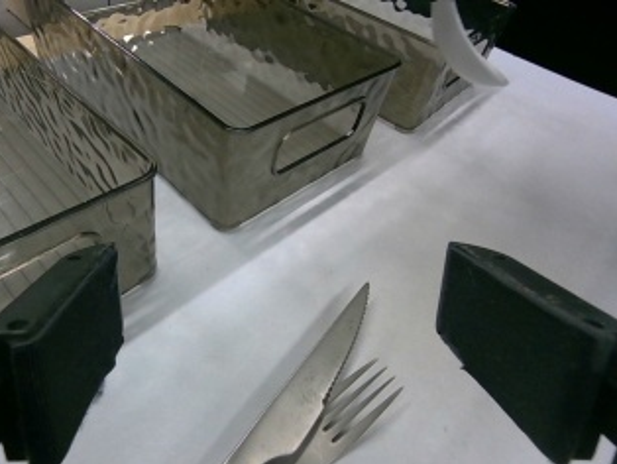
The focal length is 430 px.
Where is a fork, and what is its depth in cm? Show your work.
Position in the image: (333, 437)
Edge pixels: (320, 416), (351, 445)
Span in the image = √((351 - 320)² + (445 - 416)²) = 42 px
Physical span ≈ 1.8 cm
Distance from the camera = focal length · physical span / span in the image = 430 · 1.8 / 42 = 18.4 cm
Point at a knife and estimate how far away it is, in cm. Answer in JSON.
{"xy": [274, 437], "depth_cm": 18.3}
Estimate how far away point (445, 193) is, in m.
0.32
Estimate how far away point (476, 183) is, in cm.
33.1
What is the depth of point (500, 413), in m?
0.21
